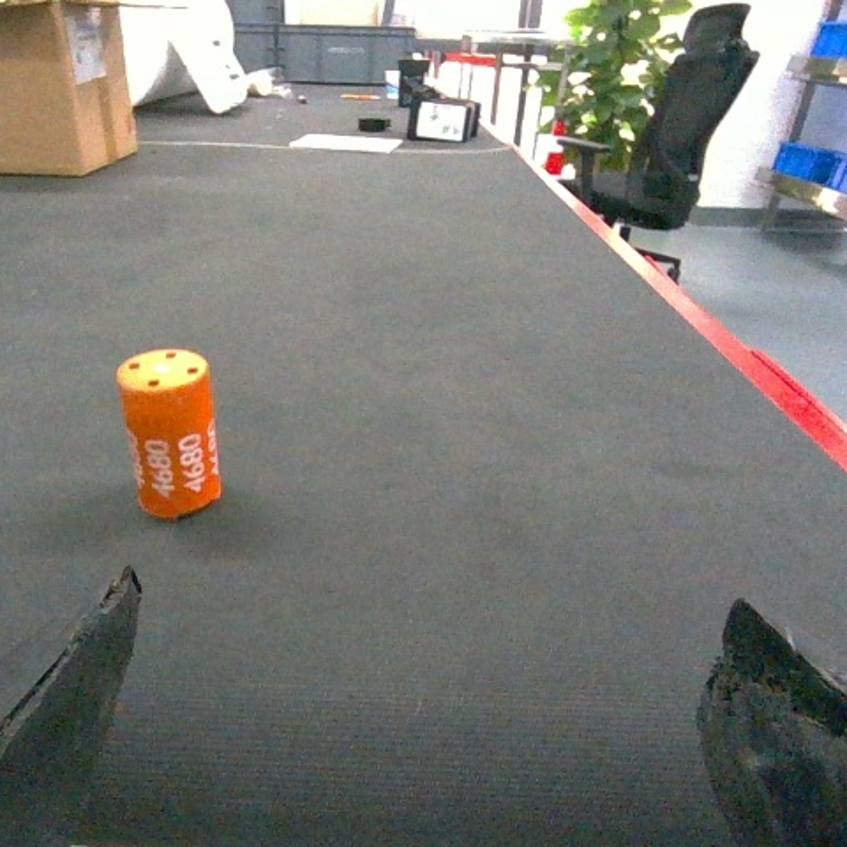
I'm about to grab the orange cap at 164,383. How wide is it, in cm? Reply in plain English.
To fit around the orange cap at 164,383, the fingers should spread 4.2cm.
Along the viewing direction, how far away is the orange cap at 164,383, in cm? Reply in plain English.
The orange cap at 164,383 has a depth from the camera of 34.6cm.
